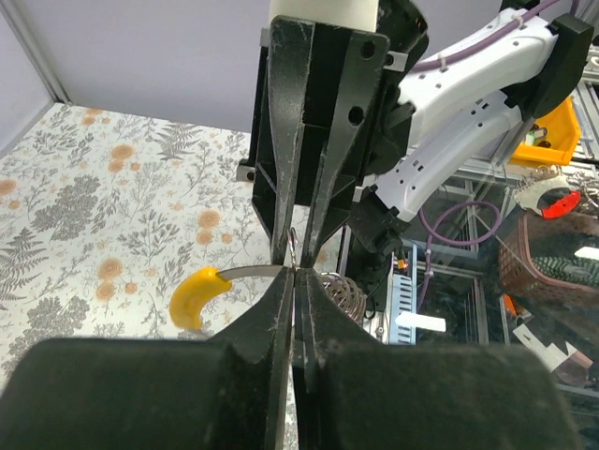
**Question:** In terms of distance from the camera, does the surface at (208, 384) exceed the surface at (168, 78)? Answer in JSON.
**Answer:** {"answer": false}

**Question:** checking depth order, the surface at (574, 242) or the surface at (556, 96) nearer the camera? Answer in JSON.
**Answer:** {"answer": "surface at (556, 96)"}

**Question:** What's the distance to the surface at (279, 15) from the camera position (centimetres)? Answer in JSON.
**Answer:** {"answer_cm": 17.3}

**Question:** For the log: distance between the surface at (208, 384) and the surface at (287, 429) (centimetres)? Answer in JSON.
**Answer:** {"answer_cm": 50.6}

